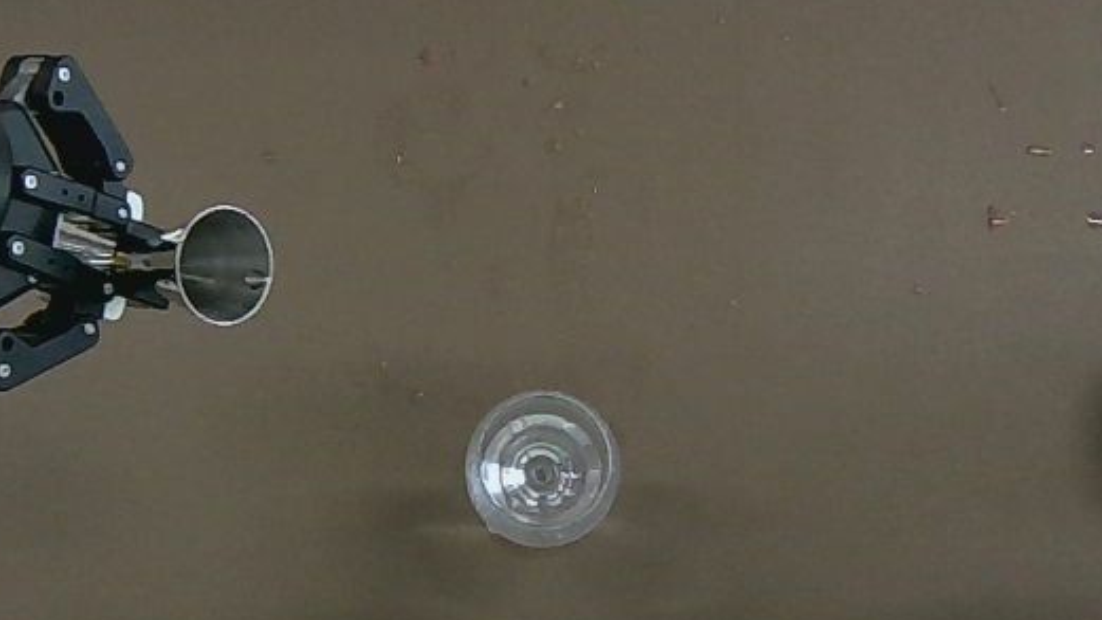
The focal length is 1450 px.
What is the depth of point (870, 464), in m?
0.851
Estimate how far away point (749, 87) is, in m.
0.879
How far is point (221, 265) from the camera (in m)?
0.599
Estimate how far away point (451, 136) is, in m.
0.878
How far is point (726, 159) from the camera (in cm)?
87.6
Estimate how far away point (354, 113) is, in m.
0.877
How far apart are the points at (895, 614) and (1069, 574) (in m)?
0.103
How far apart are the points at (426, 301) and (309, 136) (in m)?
0.124
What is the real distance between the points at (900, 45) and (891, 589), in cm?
32.8
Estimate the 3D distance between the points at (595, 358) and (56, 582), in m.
0.342
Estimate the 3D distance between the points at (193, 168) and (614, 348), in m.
0.276
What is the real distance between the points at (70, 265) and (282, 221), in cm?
31.9
